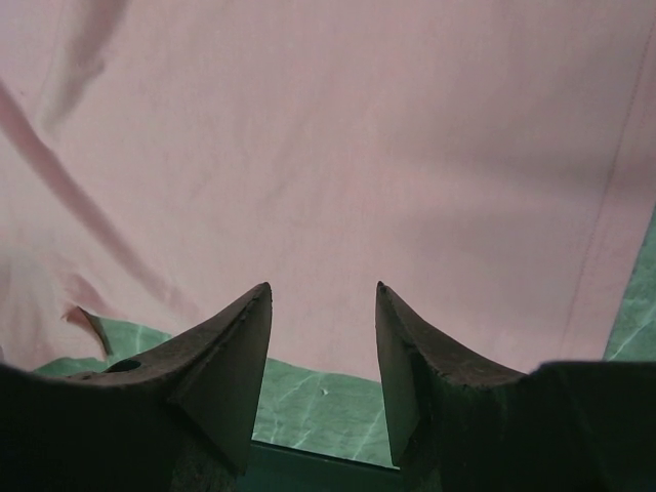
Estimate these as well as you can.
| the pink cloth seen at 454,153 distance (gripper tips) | 11.4 centimeters |
